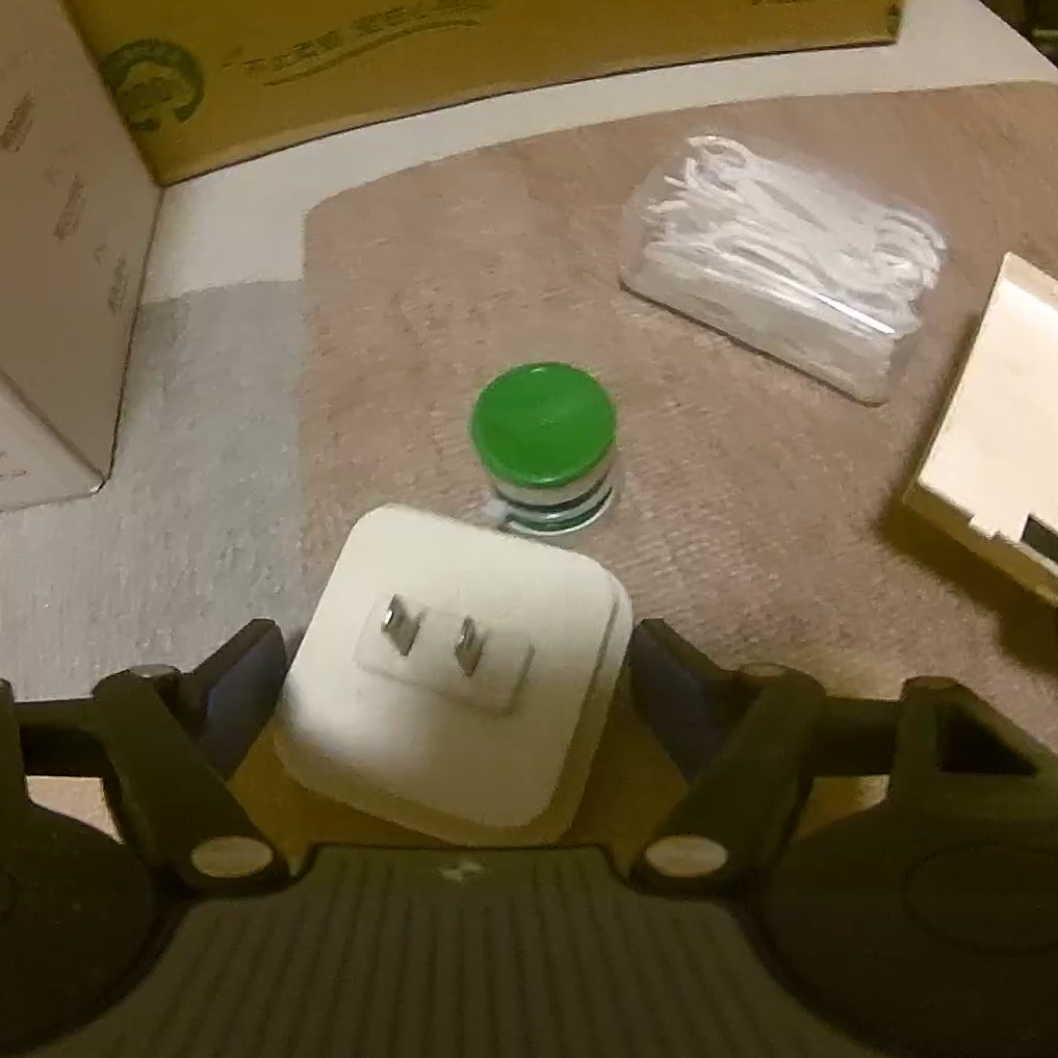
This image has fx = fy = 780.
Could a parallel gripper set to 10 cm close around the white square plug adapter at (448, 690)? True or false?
true
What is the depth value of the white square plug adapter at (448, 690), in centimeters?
13.1 cm
